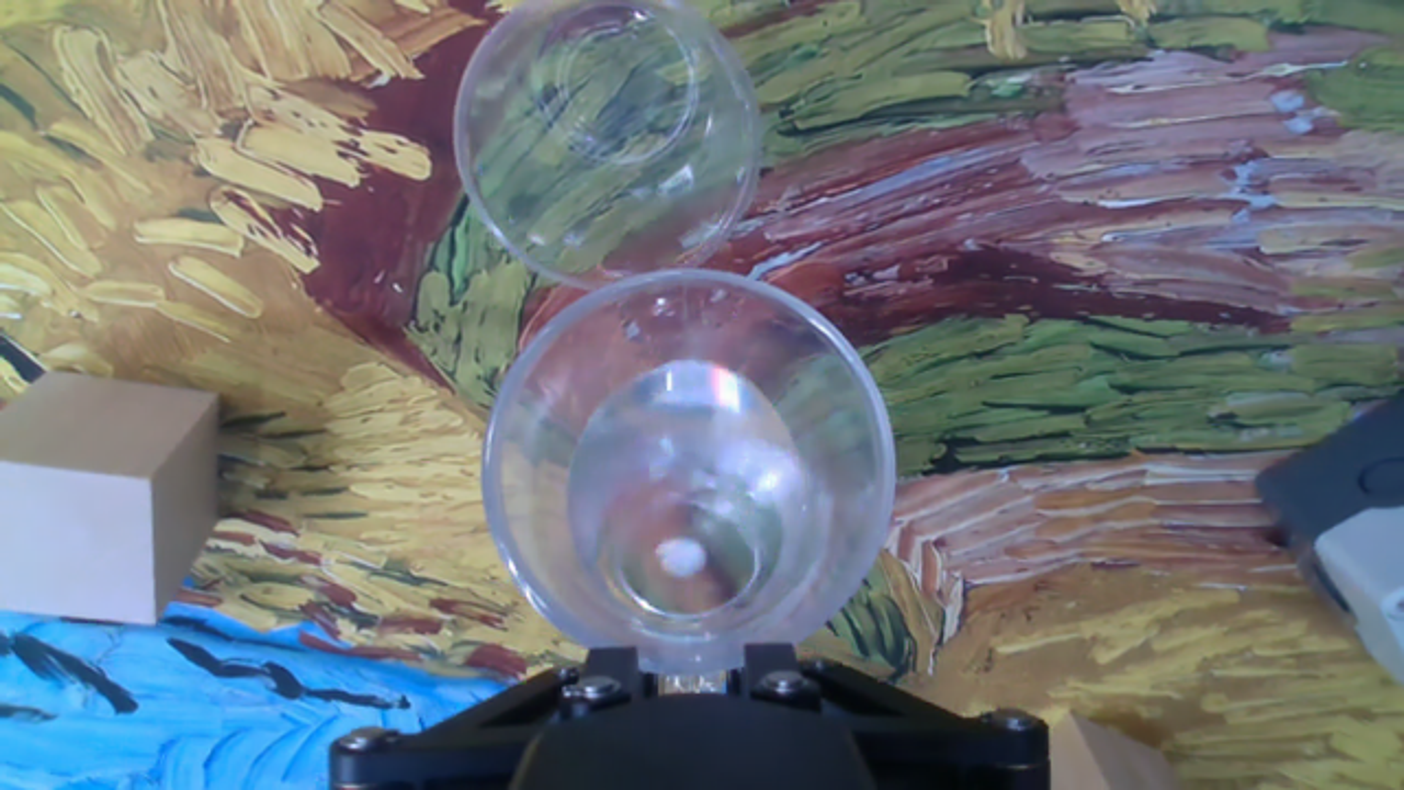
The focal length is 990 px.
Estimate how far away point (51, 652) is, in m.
0.411
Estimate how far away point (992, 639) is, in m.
0.443
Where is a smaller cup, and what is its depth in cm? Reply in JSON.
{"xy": [608, 132], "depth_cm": 33.2}
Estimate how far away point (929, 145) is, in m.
0.342
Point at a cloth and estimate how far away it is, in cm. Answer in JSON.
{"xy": [1141, 242], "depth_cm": 36.4}
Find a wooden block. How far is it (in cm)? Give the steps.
Pixel: (99, 494)
Edges: (105, 619), (110, 379)
Apparent span = sqrt((110 - 105)**2 + (619 - 379)**2) = 240 px
Physical span ~ 8.3 cm
Distance from the camera = focal length * physical span / apparent span = 990 * 8.3 / 240 = 34.2 cm
